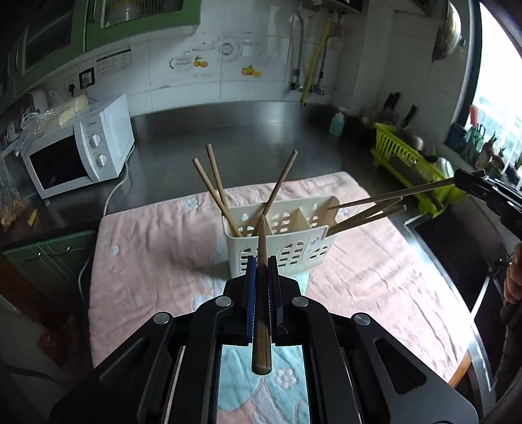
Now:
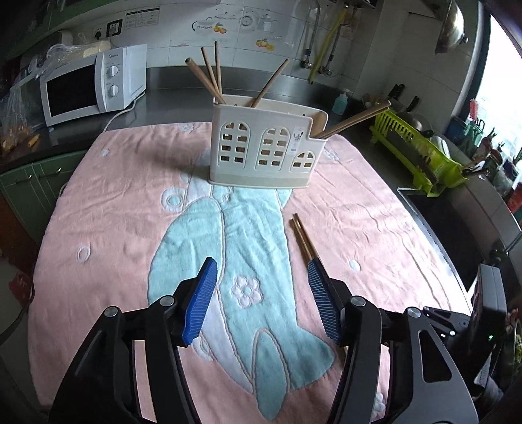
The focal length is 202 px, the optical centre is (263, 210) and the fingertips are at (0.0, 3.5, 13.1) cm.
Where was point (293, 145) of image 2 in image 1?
[309, 248]
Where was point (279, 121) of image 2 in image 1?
[294, 238]
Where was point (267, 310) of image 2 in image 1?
[301, 388]
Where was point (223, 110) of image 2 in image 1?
[238, 241]
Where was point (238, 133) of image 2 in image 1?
[255, 254]
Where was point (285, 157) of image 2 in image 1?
[302, 256]
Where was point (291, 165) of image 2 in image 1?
[307, 259]
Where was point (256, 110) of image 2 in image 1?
[271, 238]
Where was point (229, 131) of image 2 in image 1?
[246, 254]
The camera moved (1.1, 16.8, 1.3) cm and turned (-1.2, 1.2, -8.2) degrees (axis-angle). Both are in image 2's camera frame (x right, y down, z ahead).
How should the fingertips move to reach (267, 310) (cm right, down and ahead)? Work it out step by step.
Match in image 1: (301, 388)
Lens distortion: too large to triangulate
Depth: about 21.7 cm
Right of the camera: about 0.5 cm
Down from the camera: about 11.8 cm
From the fingertips = (right, down, depth) - fingertips = (0.5, 11.8, 21.7) - (0.0, 3.5, 13.1) = (0.5, 8.3, 8.6) cm
Between the fingers? no
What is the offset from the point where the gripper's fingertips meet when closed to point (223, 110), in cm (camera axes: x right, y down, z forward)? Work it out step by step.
Match in image 1: (238, 241)
Lens distortion: too large to triangulate
Depth: about 24.9 cm
Right of the camera: about -5.5 cm
Down from the camera: about -13.8 cm
From the fingertips = (right, down, depth) - fingertips = (-5.5, -13.8, 24.9) - (0.0, 3.5, 13.1) = (-5.5, -17.3, 11.8) cm
Between the fingers? no
